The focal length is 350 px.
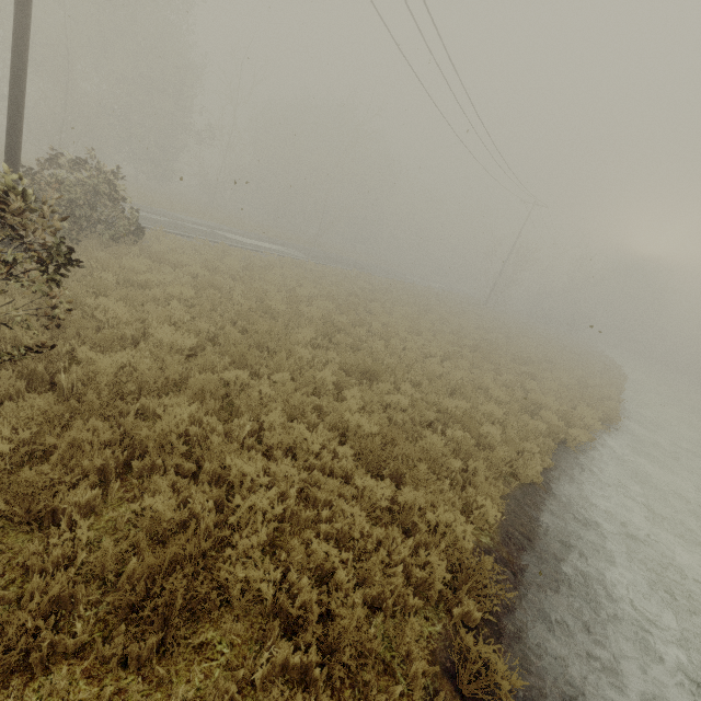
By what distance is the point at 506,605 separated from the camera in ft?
15.0

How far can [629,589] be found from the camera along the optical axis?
5.86m

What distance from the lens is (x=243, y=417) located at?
18.6 feet

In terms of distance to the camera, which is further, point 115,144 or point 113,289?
point 115,144

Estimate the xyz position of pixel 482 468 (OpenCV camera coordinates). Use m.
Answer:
(2.50, 2.23, 6.64)

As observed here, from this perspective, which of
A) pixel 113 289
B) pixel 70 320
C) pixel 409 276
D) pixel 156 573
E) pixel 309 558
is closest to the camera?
pixel 156 573

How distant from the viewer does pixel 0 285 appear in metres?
6.88

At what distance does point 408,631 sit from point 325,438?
10.0 feet

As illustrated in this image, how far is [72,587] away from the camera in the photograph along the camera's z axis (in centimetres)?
313

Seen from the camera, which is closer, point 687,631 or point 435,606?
point 435,606

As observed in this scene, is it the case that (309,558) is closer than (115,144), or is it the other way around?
(309,558)

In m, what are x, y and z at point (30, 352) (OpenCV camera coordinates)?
(-4.56, 0.02, 4.99)

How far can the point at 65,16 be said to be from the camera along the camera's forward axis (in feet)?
64.8

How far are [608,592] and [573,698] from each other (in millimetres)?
2409

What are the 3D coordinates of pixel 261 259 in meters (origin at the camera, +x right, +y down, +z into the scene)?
(-4.84, -4.96, 19.02)

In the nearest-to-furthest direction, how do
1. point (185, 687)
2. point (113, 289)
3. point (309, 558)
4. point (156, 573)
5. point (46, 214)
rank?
point (185, 687), point (156, 573), point (309, 558), point (46, 214), point (113, 289)

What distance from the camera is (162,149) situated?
29.9 m

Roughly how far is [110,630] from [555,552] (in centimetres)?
634

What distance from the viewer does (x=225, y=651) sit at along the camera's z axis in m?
3.09
